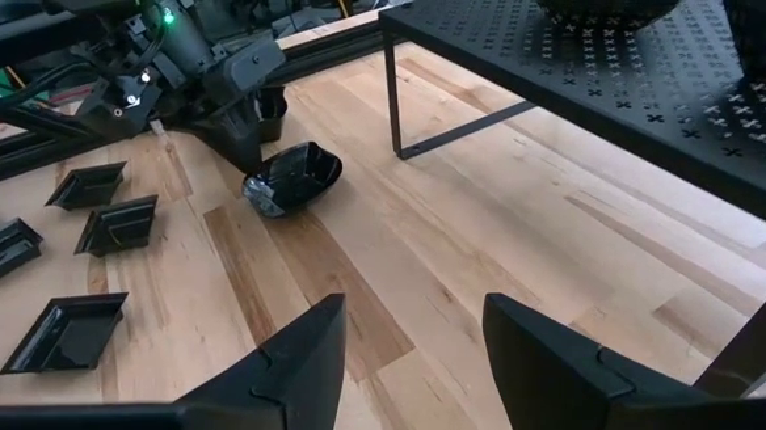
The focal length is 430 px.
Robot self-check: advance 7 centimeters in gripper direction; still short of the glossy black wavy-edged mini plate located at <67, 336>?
yes
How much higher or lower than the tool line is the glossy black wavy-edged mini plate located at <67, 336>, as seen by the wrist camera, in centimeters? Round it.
Approximately 12 centimeters down.
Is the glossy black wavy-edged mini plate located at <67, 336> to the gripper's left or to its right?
The glossy black wavy-edged mini plate located at <67, 336>? left.
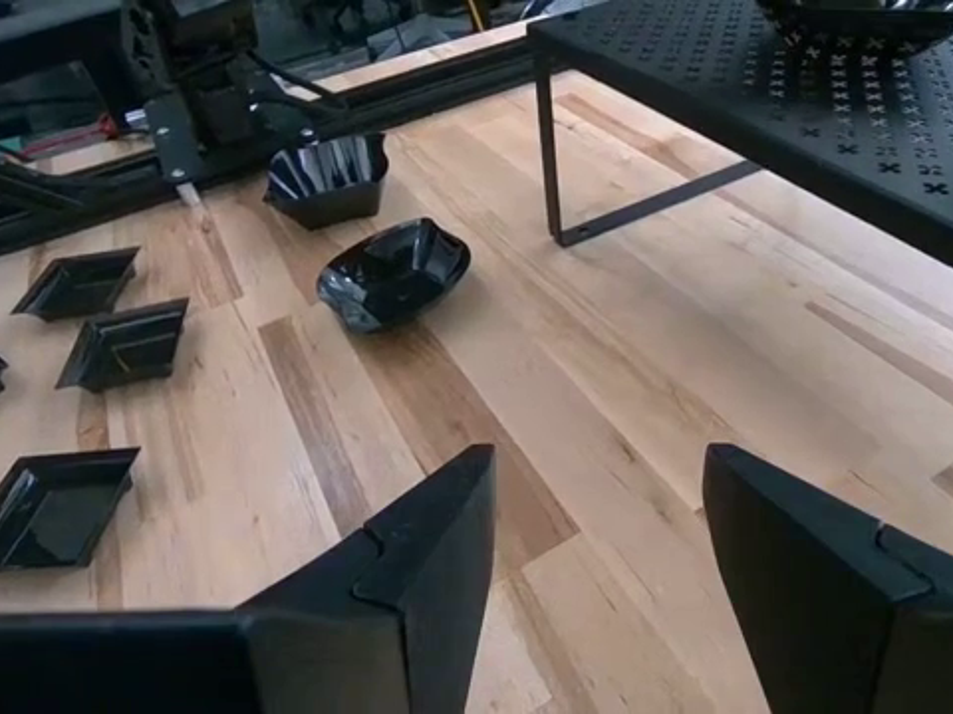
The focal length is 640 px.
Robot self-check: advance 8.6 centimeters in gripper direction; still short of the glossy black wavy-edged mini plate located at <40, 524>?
yes
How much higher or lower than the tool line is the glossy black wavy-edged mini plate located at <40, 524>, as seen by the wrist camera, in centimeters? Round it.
Approximately 12 centimeters down.
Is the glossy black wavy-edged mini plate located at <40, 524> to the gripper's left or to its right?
The glossy black wavy-edged mini plate located at <40, 524>? left.
